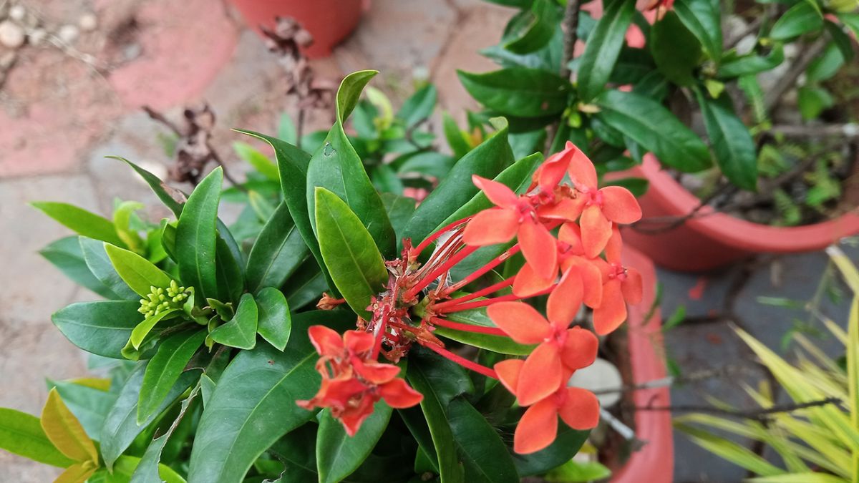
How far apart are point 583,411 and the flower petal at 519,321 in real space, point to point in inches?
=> 1.7
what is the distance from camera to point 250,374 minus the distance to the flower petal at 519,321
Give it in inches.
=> 1.6
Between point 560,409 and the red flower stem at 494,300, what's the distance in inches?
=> 1.9
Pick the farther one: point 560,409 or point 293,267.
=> point 293,267
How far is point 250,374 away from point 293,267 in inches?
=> 2.5
